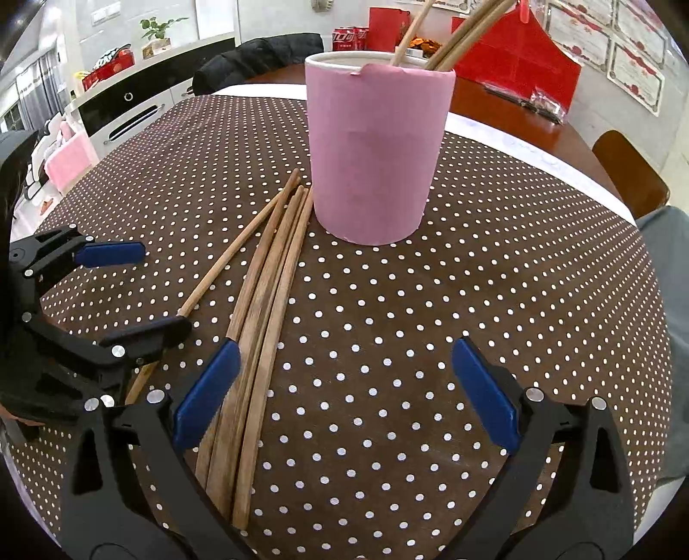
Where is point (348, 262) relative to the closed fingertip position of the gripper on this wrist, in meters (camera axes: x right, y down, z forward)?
(0.000, -0.039, 0.033)

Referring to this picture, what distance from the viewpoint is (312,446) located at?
0.327 feet

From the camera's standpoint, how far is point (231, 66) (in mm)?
509

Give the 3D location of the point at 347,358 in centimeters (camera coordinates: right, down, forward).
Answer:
(0.1, 4.5, 12.6)

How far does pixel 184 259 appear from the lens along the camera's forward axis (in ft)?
0.536

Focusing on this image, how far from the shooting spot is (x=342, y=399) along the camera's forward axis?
114 millimetres

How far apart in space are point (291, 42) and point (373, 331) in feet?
2.964

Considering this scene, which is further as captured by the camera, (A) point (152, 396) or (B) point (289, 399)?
(B) point (289, 399)

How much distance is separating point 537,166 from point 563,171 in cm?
6.1

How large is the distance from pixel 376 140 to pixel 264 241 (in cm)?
9.7

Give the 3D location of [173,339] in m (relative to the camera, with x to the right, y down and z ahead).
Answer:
(-0.095, 0.040, 0.120)

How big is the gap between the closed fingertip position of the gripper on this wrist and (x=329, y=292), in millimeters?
31

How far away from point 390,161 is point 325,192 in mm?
47

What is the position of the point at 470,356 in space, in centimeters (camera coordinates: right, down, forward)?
(4.8, 3.5, 9.1)

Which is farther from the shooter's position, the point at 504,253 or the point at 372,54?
the point at 504,253

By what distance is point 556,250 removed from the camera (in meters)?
0.169

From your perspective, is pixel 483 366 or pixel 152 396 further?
pixel 483 366

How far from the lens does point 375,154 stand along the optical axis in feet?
0.392

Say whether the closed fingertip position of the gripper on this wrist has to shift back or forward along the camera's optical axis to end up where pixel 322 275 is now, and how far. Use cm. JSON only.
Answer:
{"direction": "forward", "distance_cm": 2.6}

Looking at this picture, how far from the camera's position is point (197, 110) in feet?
1.157

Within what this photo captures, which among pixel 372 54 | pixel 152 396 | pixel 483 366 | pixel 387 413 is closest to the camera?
pixel 152 396

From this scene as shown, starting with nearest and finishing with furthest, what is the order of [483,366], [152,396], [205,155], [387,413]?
[152,396] < [483,366] < [387,413] < [205,155]

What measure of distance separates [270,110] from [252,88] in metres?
0.163

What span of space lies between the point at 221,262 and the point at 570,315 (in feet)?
0.789

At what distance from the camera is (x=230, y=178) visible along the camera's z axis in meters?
0.219

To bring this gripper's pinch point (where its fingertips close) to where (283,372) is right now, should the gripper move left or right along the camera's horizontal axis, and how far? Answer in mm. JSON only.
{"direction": "left", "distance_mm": 32}

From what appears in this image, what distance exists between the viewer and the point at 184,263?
16.2 centimetres
